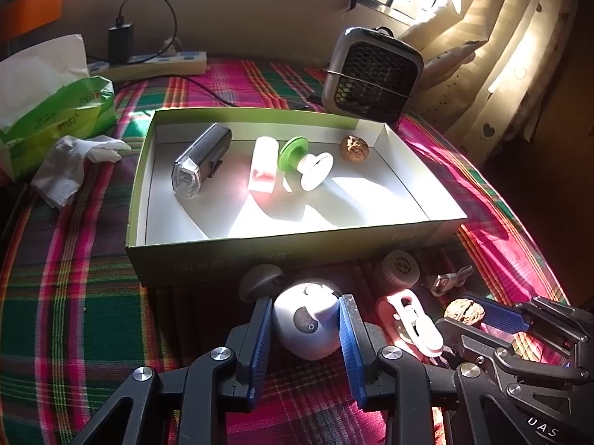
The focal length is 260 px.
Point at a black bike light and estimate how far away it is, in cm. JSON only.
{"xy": [202, 163], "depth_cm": 16.4}
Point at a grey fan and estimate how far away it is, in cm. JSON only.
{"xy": [373, 74], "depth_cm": 27.6}
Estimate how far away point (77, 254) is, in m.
0.12
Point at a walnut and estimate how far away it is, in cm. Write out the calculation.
Position in the image: (354, 146)
Edges: (340, 144), (368, 155)
Apparent size = √((368 − 340)² + (155 − 144)²) = 30 px
True size ≈ 3.0 cm
Depth = focal length × true size / apparent size = 260 × 3.0 / 30 = 26.0 cm
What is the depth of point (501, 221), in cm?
29.5
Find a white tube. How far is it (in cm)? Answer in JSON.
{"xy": [262, 163], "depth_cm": 18.1}
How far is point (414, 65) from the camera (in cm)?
25.8
